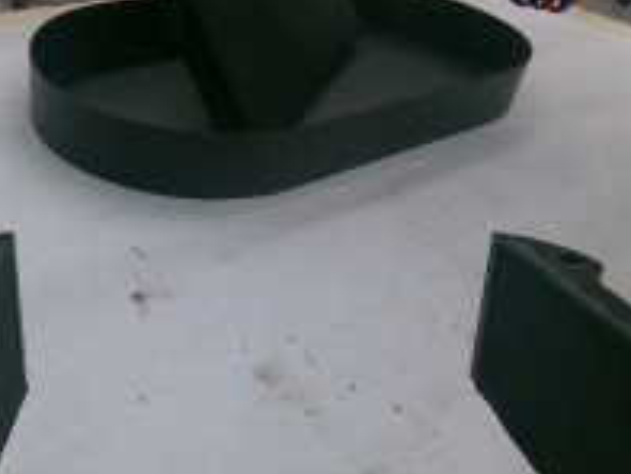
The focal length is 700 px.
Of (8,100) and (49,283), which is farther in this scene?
(8,100)

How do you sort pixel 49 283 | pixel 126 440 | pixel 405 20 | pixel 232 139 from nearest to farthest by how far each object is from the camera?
pixel 126 440, pixel 49 283, pixel 232 139, pixel 405 20

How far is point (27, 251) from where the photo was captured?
0.764 ft

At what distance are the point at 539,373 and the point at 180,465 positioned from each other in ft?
0.358

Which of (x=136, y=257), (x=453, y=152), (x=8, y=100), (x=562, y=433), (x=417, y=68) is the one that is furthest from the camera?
(x=417, y=68)

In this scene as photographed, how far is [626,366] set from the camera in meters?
0.083

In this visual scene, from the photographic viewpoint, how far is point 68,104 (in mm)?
270

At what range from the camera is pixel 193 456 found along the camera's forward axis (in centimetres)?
18.0

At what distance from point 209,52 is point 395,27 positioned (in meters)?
0.228

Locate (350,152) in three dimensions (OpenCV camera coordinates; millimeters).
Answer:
(14, -37, 318)

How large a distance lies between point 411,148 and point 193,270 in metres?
0.152

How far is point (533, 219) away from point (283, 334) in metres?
0.144

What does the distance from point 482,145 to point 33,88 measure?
22.2 cm

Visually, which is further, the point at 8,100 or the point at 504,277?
the point at 8,100

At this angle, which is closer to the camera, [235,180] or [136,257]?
[136,257]

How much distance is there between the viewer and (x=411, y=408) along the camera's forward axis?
8.39 inches

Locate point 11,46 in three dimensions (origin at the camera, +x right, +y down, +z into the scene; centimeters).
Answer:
(-17.2, -10.9, 37.5)

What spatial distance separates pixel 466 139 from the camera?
37.7 centimetres

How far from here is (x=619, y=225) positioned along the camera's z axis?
1.089 feet

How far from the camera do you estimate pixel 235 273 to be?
0.247 metres

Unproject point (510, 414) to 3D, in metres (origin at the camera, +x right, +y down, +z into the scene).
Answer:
(0.028, 0.026, 0.106)

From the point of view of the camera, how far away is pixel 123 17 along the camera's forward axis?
0.371m
